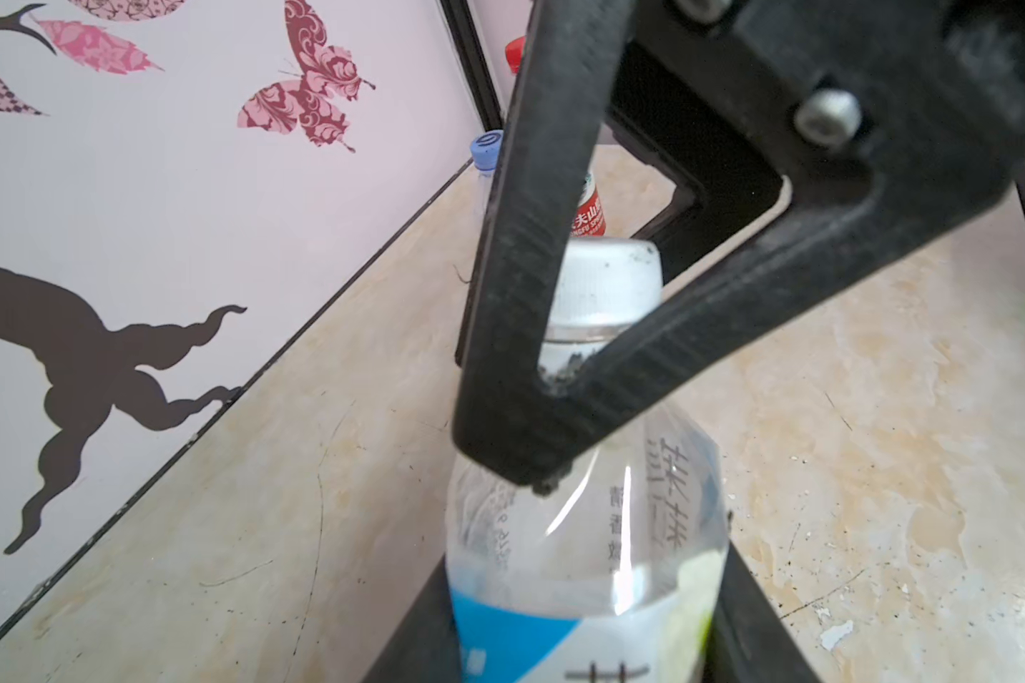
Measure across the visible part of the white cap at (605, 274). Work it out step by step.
True span ≈ 1.3 cm
Edge pixels: (605, 237), (605, 326)
Apparent span = 326 - 237 = 89 px
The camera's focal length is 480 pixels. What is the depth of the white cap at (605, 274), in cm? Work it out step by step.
Distance from the camera = focal length * true span / apparent span = 480 * 1.3 / 89 = 7.0 cm
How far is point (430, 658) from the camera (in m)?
0.064
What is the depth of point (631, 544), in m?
0.071
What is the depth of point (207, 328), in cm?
52.2
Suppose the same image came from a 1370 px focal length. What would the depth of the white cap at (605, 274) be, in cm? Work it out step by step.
Distance from the camera = focal length * true span / apparent span = 1370 * 1.3 / 89 = 20.0 cm
